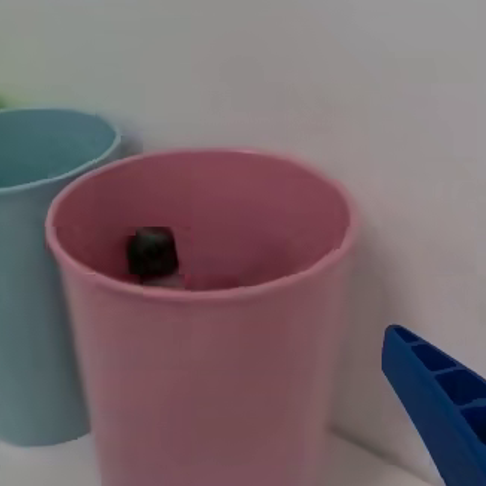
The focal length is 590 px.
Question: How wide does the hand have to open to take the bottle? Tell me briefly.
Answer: 1.3 inches, roughly.

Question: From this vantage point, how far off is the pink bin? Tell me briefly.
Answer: Roughly 11.2 inches from the viewpoint.

